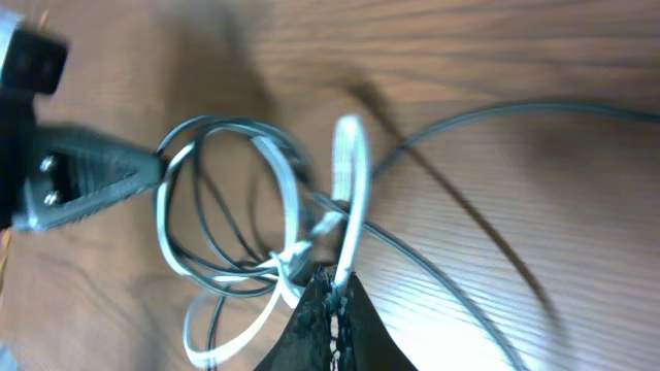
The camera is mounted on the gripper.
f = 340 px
[INFO] estimated depth of point (490, 28): 202 mm
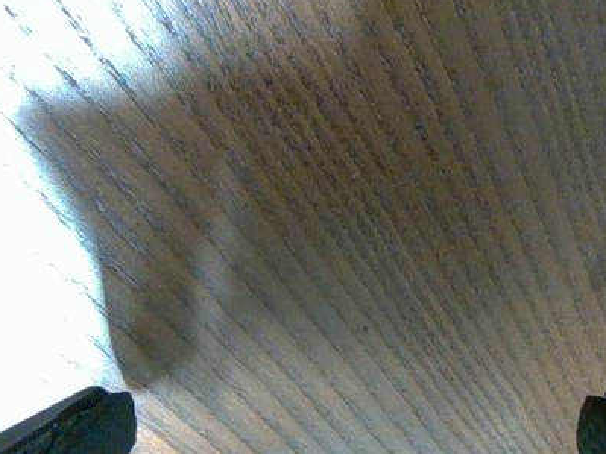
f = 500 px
[INFO] estimated depth of point (570, 155): 91 mm
